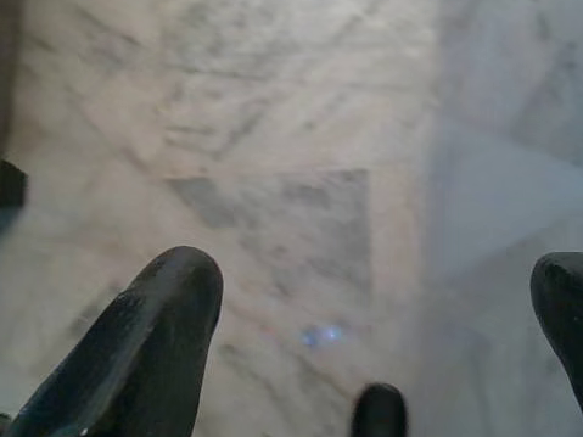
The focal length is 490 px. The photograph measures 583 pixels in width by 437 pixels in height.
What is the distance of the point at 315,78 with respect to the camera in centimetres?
69.0

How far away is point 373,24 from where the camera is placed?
688 millimetres

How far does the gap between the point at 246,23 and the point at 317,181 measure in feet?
0.832

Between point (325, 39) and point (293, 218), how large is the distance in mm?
254

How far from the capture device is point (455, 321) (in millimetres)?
617

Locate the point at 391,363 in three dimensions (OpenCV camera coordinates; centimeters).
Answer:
(13.0, 18.8, 62.3)

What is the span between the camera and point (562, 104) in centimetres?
63.1

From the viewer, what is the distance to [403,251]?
2.099ft

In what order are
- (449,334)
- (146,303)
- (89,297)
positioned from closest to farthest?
(146,303)
(449,334)
(89,297)

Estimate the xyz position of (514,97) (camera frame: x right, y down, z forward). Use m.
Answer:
(0.294, -0.158, 0.642)

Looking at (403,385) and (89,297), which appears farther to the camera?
(89,297)

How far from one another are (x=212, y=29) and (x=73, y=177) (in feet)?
0.992

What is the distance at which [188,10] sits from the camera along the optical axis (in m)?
0.745

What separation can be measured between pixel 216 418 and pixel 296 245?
0.253 m

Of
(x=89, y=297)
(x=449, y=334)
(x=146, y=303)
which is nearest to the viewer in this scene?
(x=146, y=303)

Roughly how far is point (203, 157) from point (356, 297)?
0.287 meters

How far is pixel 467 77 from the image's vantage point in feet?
2.153

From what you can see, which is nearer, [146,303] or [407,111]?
[146,303]

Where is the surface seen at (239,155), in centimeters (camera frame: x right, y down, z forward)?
(-7.2, -8.7, 69.2)

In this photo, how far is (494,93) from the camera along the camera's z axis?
64.7 centimetres

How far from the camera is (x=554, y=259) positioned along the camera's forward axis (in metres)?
0.096

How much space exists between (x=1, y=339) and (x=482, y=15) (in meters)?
0.874

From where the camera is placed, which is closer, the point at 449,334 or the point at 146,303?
the point at 146,303
